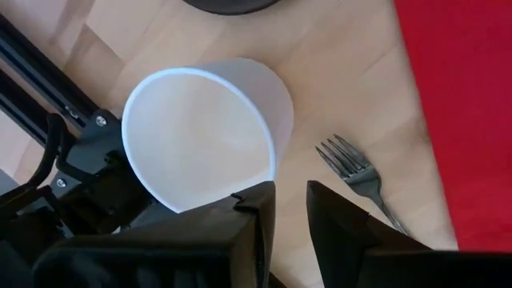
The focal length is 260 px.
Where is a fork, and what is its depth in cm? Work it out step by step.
Pixel: (354, 169)
Endpoints: (358, 194), (378, 174)
Size in pixels = sqrt((378 - 358)^2 + (194 - 174)^2) = 28 px
Actual size: about 2.4 cm
Depth = focal length * actual size / size in pixels = 260 * 2.4 / 28 = 22.3 cm
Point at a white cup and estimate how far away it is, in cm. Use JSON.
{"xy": [206, 125], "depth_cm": 18.6}
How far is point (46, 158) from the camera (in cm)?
20.6
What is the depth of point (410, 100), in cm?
18.8
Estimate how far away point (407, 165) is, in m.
0.206
